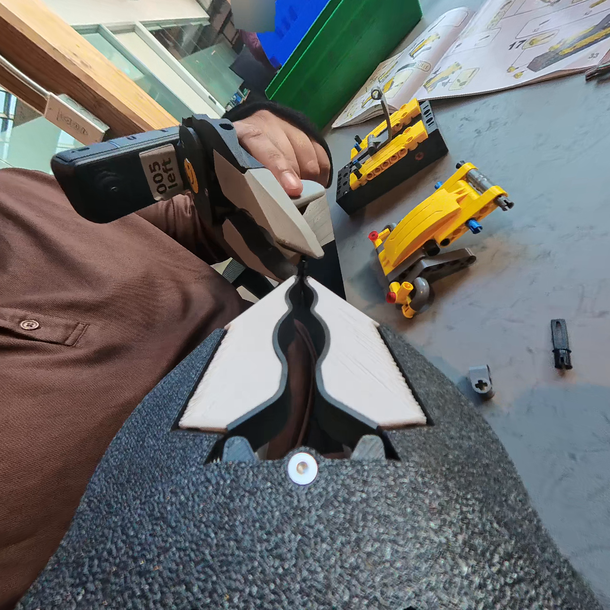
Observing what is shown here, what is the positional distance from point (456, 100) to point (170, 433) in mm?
341

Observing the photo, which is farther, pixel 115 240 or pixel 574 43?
pixel 115 240

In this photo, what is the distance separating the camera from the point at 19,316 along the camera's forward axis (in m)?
0.224

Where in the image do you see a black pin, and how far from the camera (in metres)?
(561,346), 0.109 metres

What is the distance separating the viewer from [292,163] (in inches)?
7.88

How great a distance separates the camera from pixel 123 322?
26.7 centimetres

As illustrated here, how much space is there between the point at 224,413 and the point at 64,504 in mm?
234

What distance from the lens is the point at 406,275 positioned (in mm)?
174

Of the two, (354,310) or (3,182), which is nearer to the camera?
(354,310)

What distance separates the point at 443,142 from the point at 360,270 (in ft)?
0.410

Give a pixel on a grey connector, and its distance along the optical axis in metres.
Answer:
[481,381], 0.123 metres

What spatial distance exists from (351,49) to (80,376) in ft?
1.901

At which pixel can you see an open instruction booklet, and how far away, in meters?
[462, 49], 0.258 meters

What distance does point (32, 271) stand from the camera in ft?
0.822

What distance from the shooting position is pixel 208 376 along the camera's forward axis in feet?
0.250

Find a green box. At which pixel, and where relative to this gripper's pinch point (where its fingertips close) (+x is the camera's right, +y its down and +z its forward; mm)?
(330,59), offset (42, -388, 267)

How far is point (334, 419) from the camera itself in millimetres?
72

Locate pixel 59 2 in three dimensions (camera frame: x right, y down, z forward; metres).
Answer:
(-2.731, -3.368, 2.848)

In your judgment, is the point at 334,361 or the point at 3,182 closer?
the point at 334,361

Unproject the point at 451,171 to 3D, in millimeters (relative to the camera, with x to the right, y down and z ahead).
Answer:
(119, -109, 208)

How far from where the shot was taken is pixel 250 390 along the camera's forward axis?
7.2 centimetres
